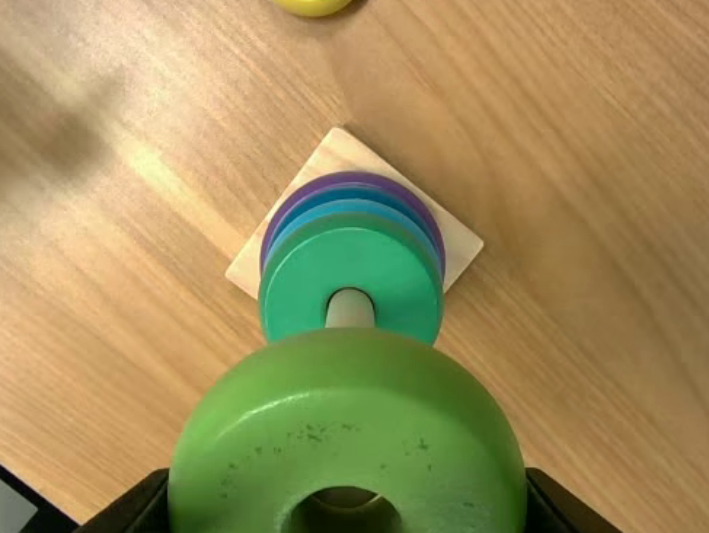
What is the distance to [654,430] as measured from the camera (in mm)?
293

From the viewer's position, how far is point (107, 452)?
0.294 metres

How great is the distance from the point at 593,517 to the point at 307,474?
3.8 centimetres

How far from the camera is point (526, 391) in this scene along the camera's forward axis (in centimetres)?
28.7

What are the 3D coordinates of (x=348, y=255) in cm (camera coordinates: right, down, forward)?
(-0.2, -0.3, 16.8)

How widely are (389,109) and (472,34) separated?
4.7 cm

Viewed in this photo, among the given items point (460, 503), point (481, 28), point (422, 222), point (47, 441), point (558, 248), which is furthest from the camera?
point (47, 441)

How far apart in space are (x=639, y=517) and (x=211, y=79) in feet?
1.041

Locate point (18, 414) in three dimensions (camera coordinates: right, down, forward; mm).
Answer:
(-177, 78, 289)

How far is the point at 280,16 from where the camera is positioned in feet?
0.813

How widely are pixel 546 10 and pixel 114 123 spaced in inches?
7.74

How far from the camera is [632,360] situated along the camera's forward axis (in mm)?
284

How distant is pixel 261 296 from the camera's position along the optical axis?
0.176 m

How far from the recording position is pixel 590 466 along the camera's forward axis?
298 mm

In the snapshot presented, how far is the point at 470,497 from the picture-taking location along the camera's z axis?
0.074 meters

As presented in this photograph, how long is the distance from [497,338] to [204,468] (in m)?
0.226

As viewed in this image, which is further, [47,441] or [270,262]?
[47,441]

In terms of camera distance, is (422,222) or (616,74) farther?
(616,74)

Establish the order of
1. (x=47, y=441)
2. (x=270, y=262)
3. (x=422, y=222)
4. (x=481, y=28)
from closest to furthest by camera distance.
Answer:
(x=270, y=262) → (x=422, y=222) → (x=481, y=28) → (x=47, y=441)

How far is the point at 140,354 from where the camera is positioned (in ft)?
0.924

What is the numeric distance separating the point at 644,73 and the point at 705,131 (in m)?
0.040

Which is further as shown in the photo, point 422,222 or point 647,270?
point 647,270

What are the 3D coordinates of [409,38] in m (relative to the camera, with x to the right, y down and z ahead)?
(0.024, -0.099, 0.250)
